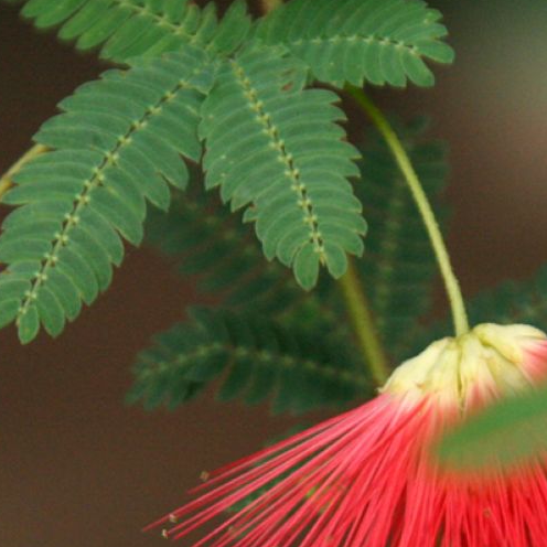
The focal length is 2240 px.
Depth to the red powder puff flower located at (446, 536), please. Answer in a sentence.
In this image, the depth of the red powder puff flower located at (446, 536) is roughly 9.1 inches.
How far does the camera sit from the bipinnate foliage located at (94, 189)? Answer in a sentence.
The depth of the bipinnate foliage located at (94, 189) is 9.6 inches.
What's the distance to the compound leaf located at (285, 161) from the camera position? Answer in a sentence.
The distance between the lens and the compound leaf located at (285, 161) is 9.5 inches.
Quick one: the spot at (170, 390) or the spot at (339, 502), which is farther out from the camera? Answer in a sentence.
Checking the spot at (339, 502) against the spot at (170, 390), the farther from the camera turns out to be the spot at (170, 390).
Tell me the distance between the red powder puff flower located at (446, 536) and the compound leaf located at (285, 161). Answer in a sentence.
The vector from the red powder puff flower located at (446, 536) to the compound leaf located at (285, 161) has a length of 1.8 inches.
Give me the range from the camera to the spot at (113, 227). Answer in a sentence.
From the viewpoint of this photo, the spot at (113, 227) is 9.6 inches away.
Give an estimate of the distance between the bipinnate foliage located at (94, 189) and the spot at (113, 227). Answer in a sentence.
Going straight from the bipinnate foliage located at (94, 189) to the spot at (113, 227) covers 0.2 inches.
